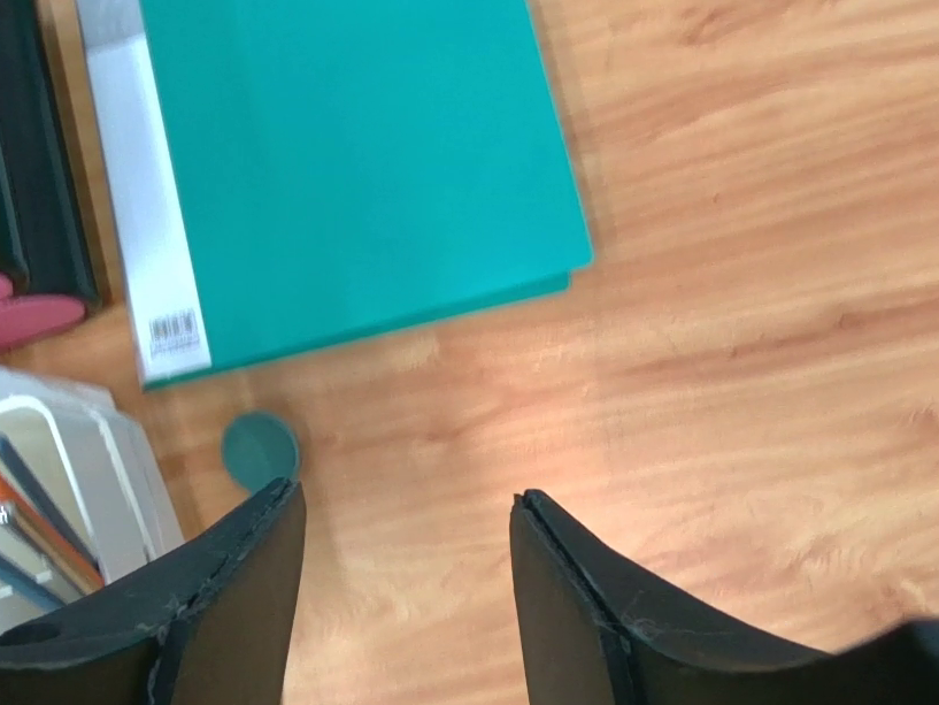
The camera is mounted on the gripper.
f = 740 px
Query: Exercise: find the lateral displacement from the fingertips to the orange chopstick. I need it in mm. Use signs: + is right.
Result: -107
